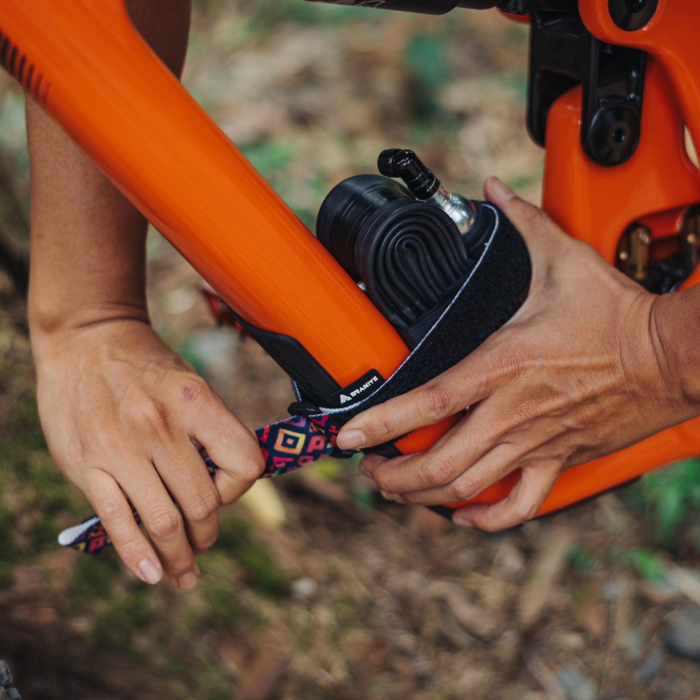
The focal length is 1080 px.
If I'm looking through this camera, how far away is pixel x=84, y=425, in cm?
Answer: It's 59.3 cm away.
depth of the patterned strap tail
Measure in cm.
Answer: 59.9 cm.
Depth reading at the black plastic bracket on frame, in cm?
Answer: Roughly 60.9 cm from the viewpoint.
